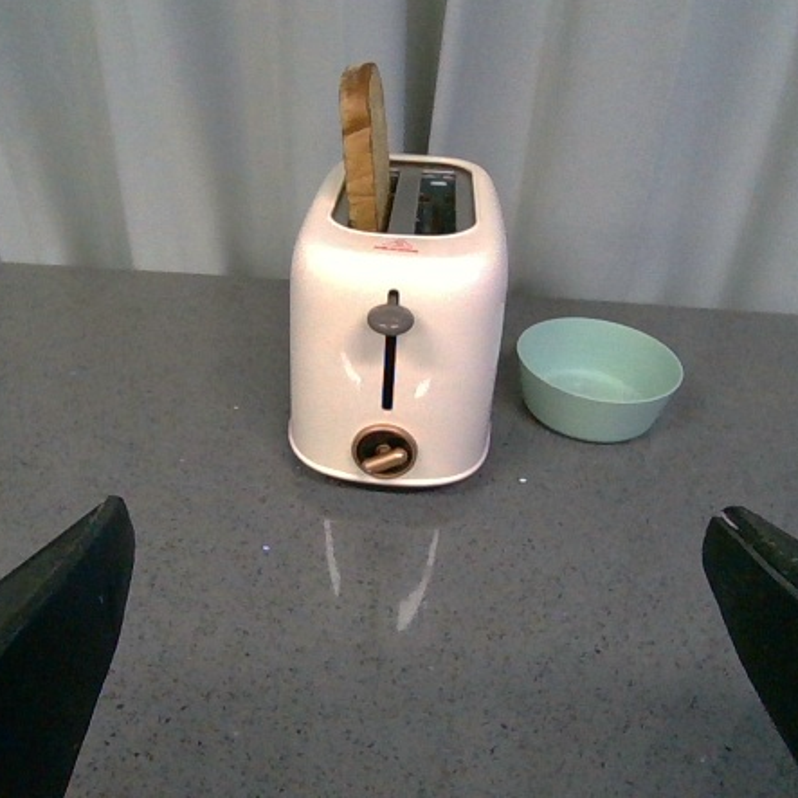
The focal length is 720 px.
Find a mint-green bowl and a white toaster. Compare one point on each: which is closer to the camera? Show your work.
Mint-green bowl: at (600, 379), depth ~ 58.3 cm
White toaster: at (399, 348), depth ~ 39.3 cm
Compare the depths: 39.3 < 58.3
Closer: white toaster
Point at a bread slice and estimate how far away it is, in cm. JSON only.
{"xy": [362, 170], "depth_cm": 42.7}
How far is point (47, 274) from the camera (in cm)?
75.0
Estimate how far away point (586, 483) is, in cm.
47.8
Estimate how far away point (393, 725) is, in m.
0.33
